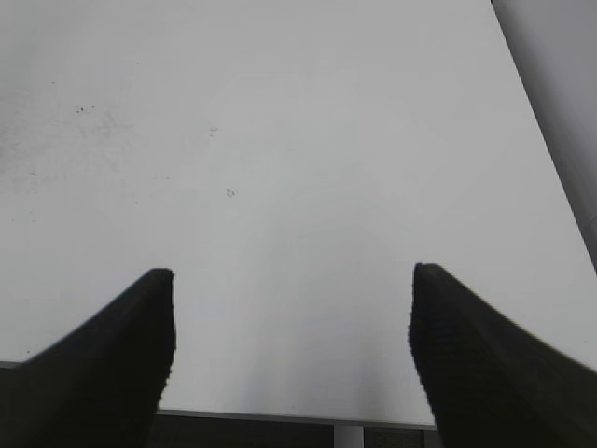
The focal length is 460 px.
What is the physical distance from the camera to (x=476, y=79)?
558 mm

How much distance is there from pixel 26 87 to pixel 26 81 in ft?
0.033

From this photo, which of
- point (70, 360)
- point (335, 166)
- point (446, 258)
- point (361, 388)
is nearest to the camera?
point (70, 360)

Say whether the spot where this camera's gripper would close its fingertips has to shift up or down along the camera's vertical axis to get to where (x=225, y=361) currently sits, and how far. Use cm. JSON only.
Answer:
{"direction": "down", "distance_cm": 8.9}

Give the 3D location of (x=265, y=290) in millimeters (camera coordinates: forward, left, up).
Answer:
(377, 29, -69)

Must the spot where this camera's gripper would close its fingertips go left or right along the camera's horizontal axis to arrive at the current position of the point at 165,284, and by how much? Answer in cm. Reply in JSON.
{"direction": "left", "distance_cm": 3.1}

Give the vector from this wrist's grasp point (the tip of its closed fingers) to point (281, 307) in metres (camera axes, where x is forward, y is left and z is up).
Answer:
(0.248, 0.015, -0.055)

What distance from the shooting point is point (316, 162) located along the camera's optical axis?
1.517ft

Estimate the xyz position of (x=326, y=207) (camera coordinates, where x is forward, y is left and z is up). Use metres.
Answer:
(0.430, -0.025, -0.001)

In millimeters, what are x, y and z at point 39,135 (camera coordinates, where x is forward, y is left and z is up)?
(458, 259, 71)

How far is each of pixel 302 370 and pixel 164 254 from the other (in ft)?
0.494

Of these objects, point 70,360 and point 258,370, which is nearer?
point 70,360

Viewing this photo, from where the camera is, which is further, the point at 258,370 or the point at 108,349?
the point at 258,370

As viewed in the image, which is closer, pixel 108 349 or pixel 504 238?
pixel 108 349

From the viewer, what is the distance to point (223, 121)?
48.8cm

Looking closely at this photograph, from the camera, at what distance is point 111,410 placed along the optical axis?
82 mm

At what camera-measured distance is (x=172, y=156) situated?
455mm

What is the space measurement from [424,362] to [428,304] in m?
0.016

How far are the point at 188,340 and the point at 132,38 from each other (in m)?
0.388

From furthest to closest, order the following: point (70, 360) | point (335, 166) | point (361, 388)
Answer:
1. point (335, 166)
2. point (361, 388)
3. point (70, 360)

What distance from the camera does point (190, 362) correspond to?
0.339 metres

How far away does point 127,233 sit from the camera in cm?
40.0

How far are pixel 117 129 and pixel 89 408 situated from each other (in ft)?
1.446

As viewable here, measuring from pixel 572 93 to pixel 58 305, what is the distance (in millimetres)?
559

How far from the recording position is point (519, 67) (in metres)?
0.618

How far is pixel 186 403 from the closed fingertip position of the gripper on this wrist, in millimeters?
244

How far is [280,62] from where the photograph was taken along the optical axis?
554mm
